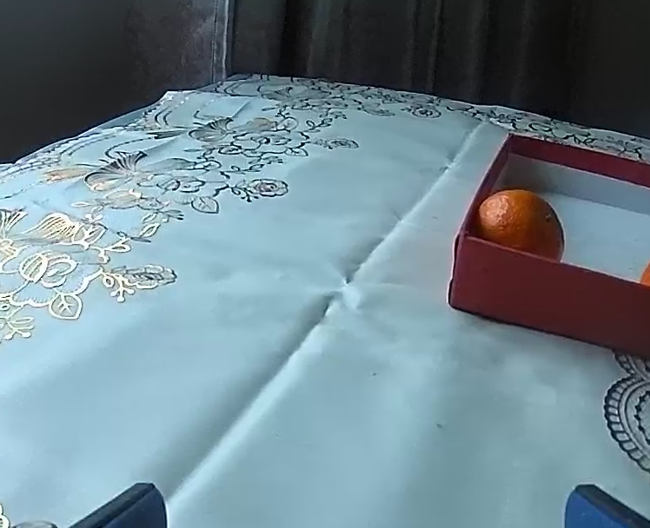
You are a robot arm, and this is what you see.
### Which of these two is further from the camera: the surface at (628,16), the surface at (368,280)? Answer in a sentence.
That would be the surface at (628,16).

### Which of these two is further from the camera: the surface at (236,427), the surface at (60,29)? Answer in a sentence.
That would be the surface at (60,29).

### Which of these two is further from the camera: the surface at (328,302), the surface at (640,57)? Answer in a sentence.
That would be the surface at (640,57).

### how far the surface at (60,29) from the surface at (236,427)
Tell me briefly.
Straight line: 0.72m.

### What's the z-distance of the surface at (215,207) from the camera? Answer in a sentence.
The surface at (215,207) sits about 0.36m away.

